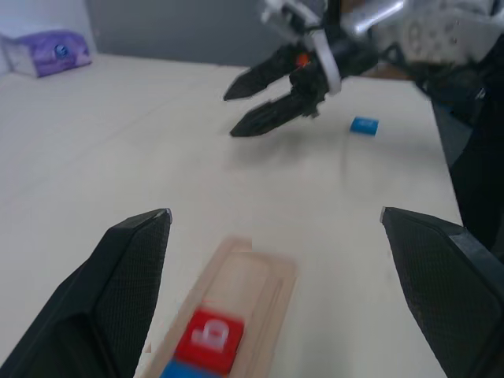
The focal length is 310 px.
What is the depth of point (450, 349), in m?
0.070
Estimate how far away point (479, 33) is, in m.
0.259
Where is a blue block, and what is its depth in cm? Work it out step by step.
Pixel: (361, 125)
Opposite edges: (352, 123), (377, 128)
Apparent size = √((377 − 352)² + (128 − 123)²) = 25 px
True size ≈ 3.0 cm
Distance from the camera = focal length × true size / apparent size = 310 × 3.0 / 25 = 37.2 cm
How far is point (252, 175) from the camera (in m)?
0.310
